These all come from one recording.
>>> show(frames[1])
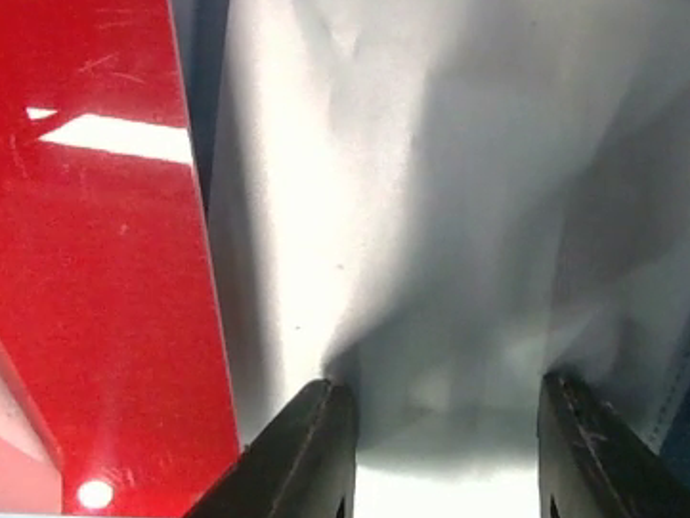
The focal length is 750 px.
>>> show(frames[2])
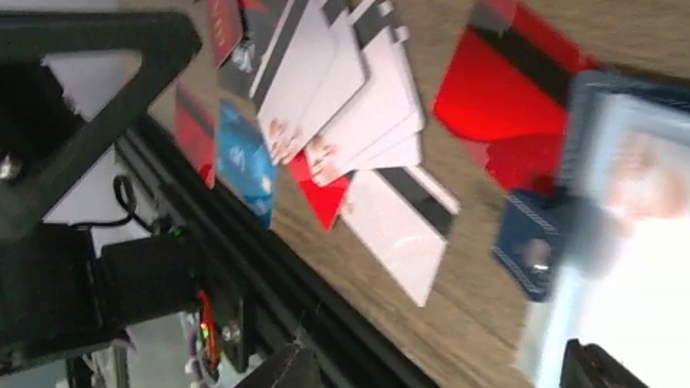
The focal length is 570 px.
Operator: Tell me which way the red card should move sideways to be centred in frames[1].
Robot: right
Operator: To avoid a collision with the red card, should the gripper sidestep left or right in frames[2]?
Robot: left
